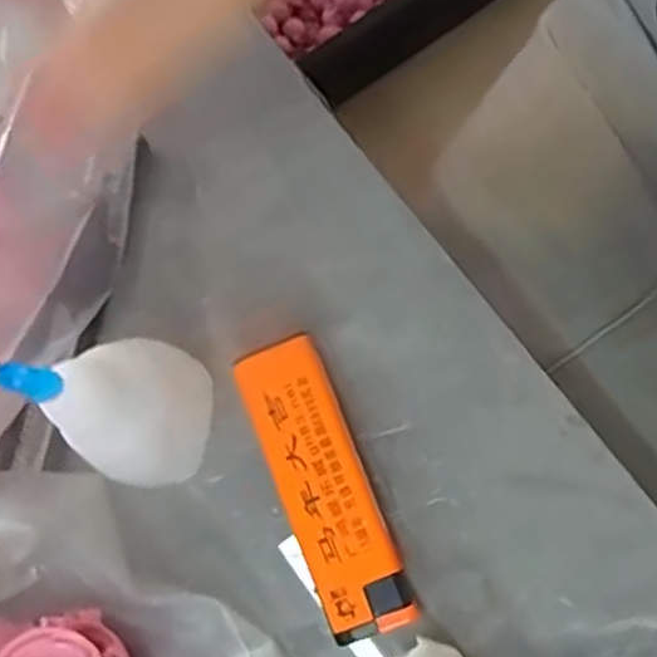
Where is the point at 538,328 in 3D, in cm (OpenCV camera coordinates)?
(10.2, 0.1, 37.3)

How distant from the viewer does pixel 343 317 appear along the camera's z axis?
0.724 feet

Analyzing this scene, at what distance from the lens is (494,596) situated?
7.84 inches

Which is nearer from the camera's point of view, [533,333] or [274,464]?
[274,464]

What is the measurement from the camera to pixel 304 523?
0.198m

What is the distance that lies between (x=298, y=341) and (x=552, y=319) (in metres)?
0.202

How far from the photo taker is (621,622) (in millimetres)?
193

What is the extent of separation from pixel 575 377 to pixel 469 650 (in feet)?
0.639

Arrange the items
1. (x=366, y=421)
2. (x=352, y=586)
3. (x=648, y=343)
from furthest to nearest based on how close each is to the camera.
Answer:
(x=648, y=343) → (x=366, y=421) → (x=352, y=586)

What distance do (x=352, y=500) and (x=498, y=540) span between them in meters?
0.042

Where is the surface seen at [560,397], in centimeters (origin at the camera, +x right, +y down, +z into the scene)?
(6.3, 1.9, 20.7)

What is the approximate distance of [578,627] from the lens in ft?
0.638

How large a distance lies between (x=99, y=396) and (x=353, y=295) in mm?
81

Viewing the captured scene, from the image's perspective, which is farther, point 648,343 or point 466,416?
point 648,343

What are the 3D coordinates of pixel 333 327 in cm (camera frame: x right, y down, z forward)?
(0.2, 0.0, 22.1)

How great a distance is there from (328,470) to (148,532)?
0.183ft

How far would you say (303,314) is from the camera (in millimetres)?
223

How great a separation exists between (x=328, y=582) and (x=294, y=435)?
0.128ft

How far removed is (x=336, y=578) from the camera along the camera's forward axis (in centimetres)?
19.4

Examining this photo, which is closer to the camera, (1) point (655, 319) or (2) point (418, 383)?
(2) point (418, 383)

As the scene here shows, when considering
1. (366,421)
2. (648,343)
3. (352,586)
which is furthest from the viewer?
(648,343)

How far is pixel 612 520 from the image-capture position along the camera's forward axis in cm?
20.0

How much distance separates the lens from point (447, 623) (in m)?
0.200
